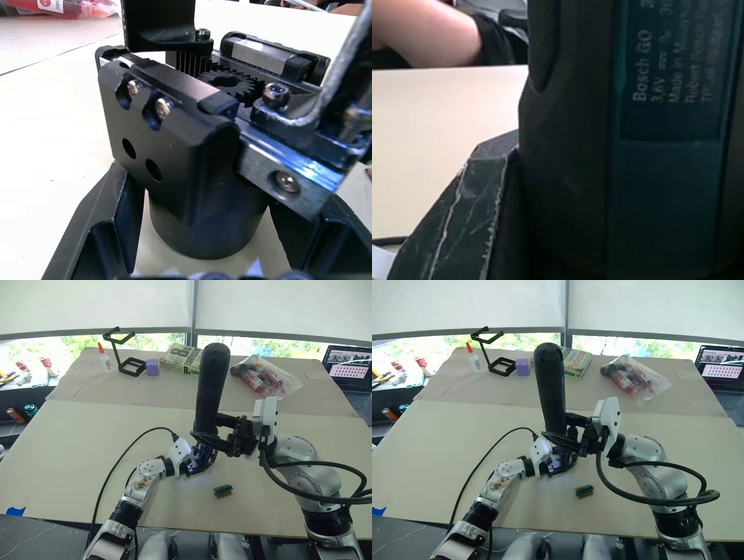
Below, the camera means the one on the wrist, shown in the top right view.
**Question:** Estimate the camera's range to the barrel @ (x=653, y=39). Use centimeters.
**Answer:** Roughly 5.8 centimeters.

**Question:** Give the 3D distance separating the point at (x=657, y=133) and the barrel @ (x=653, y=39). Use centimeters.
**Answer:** Just about 1.1 centimeters.

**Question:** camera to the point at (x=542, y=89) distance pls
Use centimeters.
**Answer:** The point at (x=542, y=89) sits about 6.7 centimeters away.

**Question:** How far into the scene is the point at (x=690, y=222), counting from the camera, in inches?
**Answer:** Its depth is about 2.7 inches.

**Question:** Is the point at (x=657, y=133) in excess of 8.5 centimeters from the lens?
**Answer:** no

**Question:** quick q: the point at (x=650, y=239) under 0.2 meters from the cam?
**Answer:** yes

